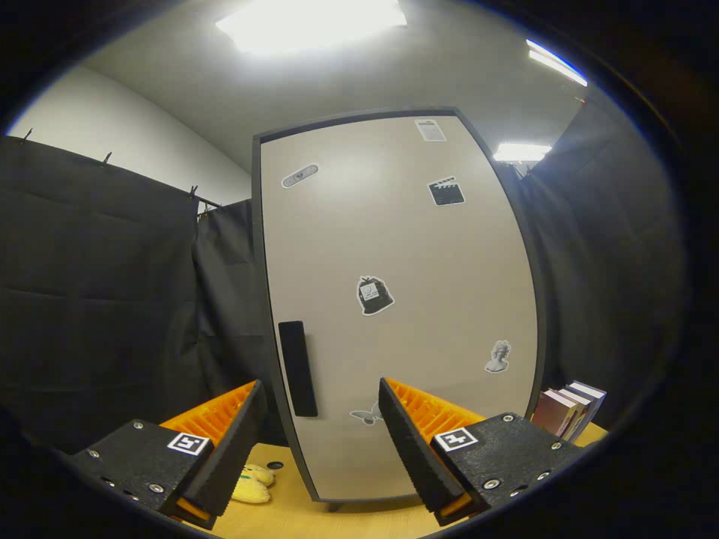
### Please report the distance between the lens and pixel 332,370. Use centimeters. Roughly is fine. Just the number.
27

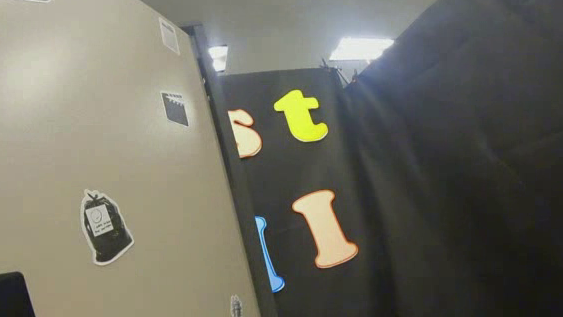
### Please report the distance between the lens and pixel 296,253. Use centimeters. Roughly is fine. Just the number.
115

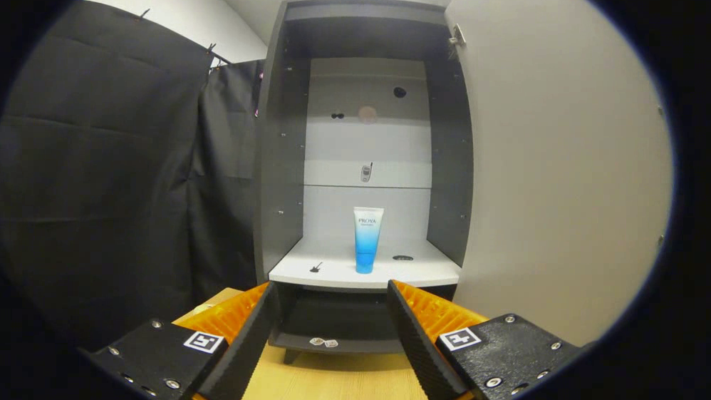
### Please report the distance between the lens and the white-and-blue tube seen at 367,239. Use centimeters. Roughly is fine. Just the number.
39

